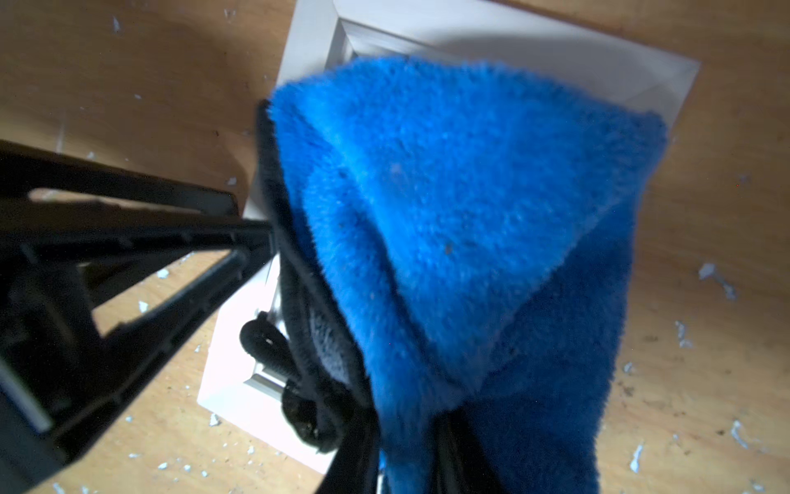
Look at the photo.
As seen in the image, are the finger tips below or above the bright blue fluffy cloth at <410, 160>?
Below

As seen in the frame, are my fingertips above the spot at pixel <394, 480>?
Yes

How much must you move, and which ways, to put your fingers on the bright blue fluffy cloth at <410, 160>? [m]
Right: 0.004 m, up: 0.073 m, forward: 0.018 m

